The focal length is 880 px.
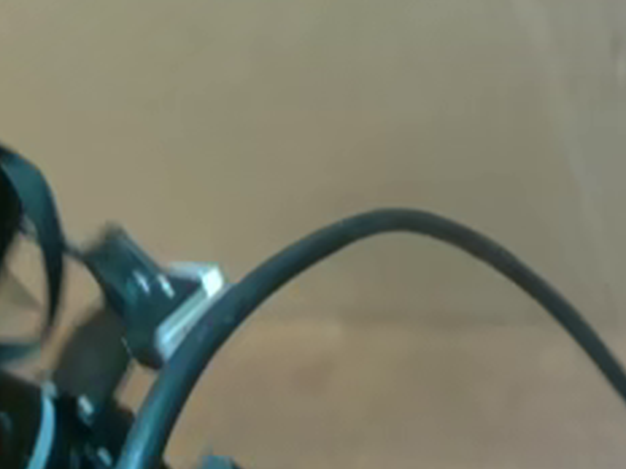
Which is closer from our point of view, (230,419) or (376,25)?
(376,25)

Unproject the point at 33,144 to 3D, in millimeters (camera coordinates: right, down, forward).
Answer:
(-274, -90, 830)

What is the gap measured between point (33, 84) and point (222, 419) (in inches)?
13.75

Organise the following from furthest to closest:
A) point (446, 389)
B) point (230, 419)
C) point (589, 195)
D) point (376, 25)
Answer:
point (230, 419)
point (446, 389)
point (589, 195)
point (376, 25)

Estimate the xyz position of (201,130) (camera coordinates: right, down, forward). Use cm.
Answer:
(-9.5, -8.6, 72.7)

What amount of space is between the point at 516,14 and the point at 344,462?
14.04 inches

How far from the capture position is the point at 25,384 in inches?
12.21

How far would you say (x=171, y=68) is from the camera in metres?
0.69

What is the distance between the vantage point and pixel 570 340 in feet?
2.32

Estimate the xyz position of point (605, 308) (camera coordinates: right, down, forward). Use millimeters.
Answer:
(209, 55, 707)

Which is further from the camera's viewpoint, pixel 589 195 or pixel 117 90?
pixel 117 90

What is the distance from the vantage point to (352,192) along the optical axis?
716 mm

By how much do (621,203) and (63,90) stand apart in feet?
1.47

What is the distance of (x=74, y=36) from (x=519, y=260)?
0.39 meters

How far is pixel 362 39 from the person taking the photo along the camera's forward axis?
604 millimetres

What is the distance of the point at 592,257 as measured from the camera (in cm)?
67.5

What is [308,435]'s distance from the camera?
741mm

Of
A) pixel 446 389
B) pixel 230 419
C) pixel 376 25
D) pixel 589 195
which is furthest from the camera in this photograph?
pixel 230 419

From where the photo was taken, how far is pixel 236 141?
719 mm

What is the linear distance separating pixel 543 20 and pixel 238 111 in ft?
0.79

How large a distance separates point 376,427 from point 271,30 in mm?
319

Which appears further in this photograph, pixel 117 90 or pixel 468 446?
pixel 117 90

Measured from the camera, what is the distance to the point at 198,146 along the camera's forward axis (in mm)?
741
